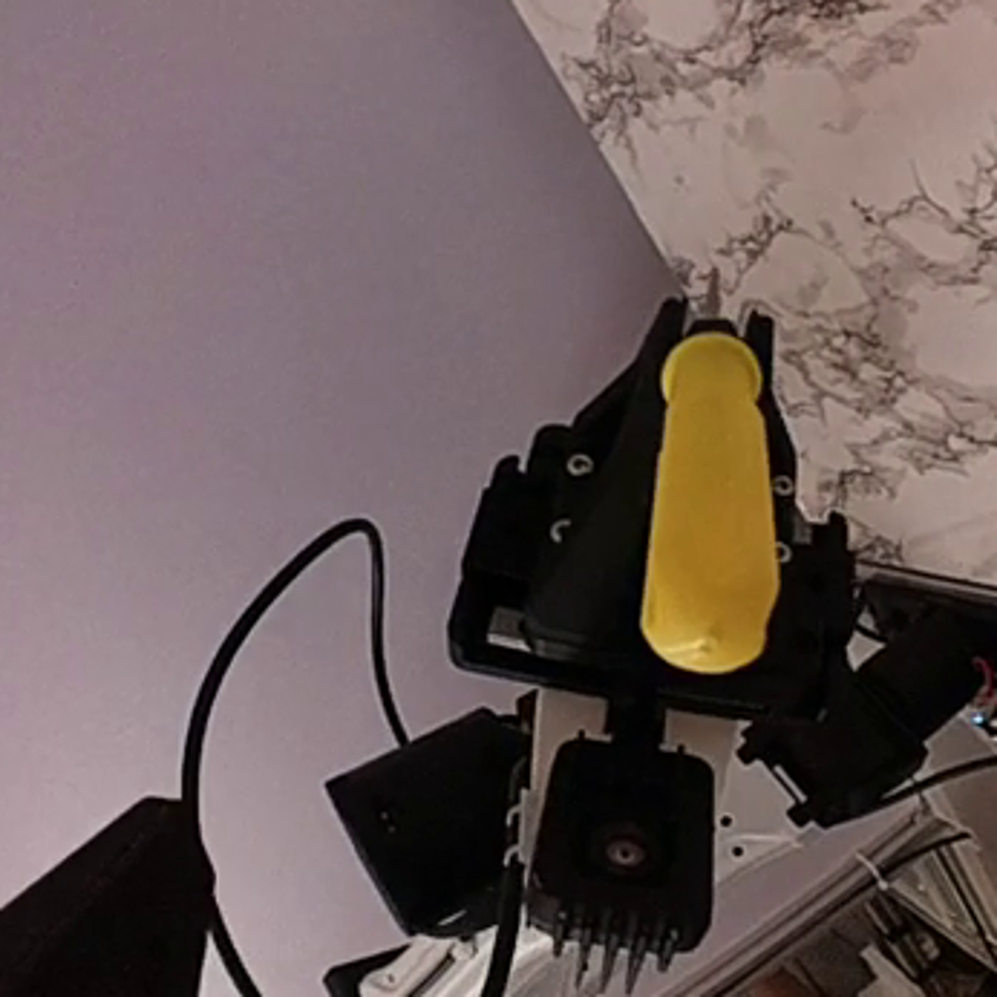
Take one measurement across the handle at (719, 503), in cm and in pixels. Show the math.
Real span ~ 1.7 cm
Opposite edges: (656, 498), (773, 508)
Span in the image = sqrt((773 - 656)**2 + (508 - 498)**2) = 117 px
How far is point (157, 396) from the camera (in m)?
0.665
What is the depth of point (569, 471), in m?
0.244
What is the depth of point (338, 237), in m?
0.708
